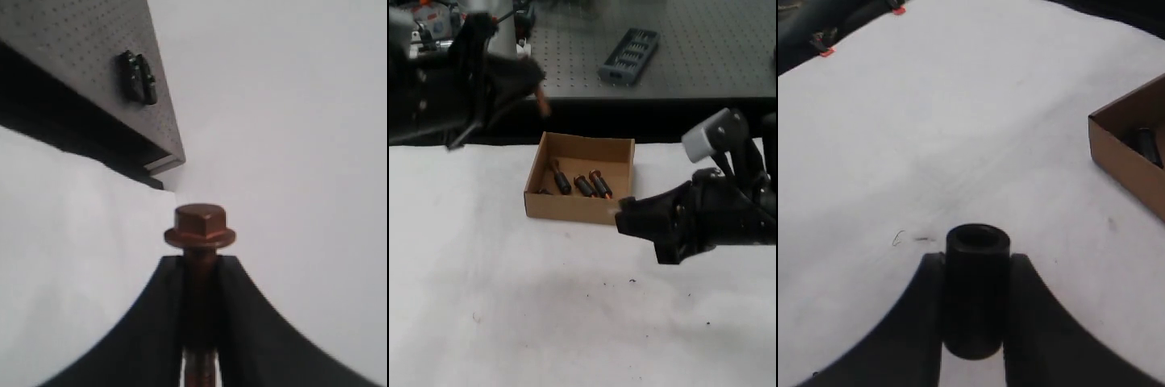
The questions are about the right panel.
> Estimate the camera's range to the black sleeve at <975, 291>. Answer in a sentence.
Measured from the camera, the black sleeve at <975, 291> is 10.3 cm away.
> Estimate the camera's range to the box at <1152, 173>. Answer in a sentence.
Measured from the camera, the box at <1152, 173> is 27.2 cm away.
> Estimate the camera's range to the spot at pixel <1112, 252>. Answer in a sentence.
Measured from the camera, the spot at pixel <1112, 252> is 28.8 cm away.
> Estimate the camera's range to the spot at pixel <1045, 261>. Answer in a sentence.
Measured from the camera, the spot at pixel <1045, 261> is 29.6 cm away.
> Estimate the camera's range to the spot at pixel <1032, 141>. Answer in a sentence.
Measured from the camera, the spot at pixel <1032, 141> is 37.3 cm away.
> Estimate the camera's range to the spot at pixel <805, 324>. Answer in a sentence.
Measured from the camera, the spot at pixel <805, 324> is 31.2 cm away.
